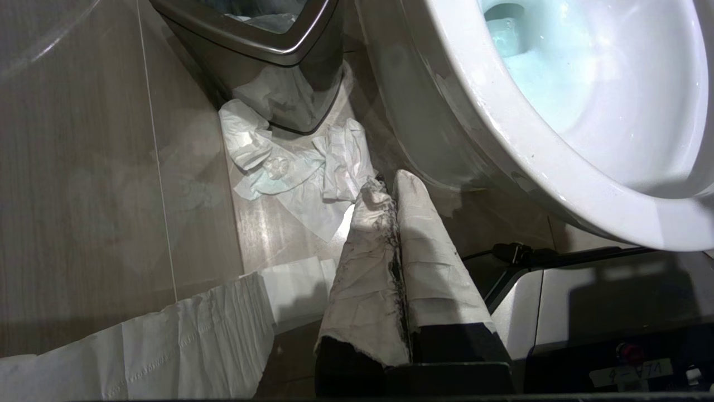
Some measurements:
Q1. Depth estimate for the surface at [584, 316], please.
A1. Around 45 cm.

Q2. Depth estimate for the surface at [619, 162], please.
A2. Around 42 cm.

Q3. Depth estimate for the surface at [654, 364], please.
A3. Around 44 cm.

Q4. Depth estimate for the surface at [247, 210], please.
A4. Around 69 cm.

